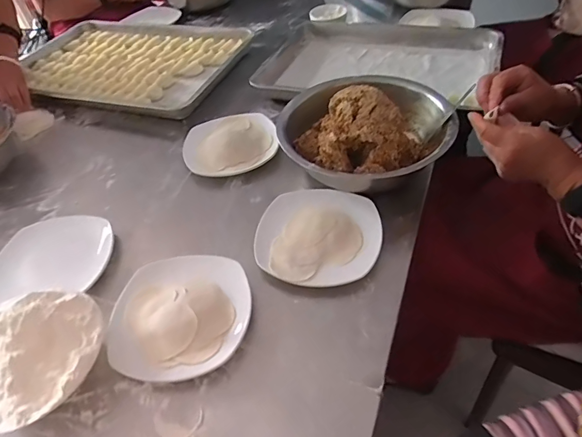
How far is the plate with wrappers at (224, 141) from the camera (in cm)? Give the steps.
Endpoints: (182, 156), (276, 135)
Real span: about 18.6 cm
Span in pixels = sqrt((276 - 182)^2 + (156 - 135)^2) = 96 px
Focal length: about 410 px
Depth = focal length * real span / span in pixels = 410 * 18.6 / 96 = 79.4 cm
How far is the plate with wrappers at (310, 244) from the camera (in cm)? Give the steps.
Endpoints: (254, 238), (383, 238)
Real span: about 19.3 cm
Span in pixels = 383 - 254 = 129 px
Depth = focal length * real span / span in pixels = 410 * 19.3 / 129 = 61.3 cm
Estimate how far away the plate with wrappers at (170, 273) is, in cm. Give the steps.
Endpoints: (109, 319), (250, 319)
Real span: about 18.5 cm
Span in pixels = 250 - 109 = 141 px
Depth = focal length * real span / span in pixels = 410 * 18.5 / 141 = 53.8 cm
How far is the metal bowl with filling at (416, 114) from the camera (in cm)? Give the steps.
Endpoints: (276, 133), (457, 133)
Real span: about 31.1 cm
Span in pixels = 457 - 276 = 181 px
Depth = focal length * real span / span in pixels = 410 * 31.1 / 181 = 70.4 cm
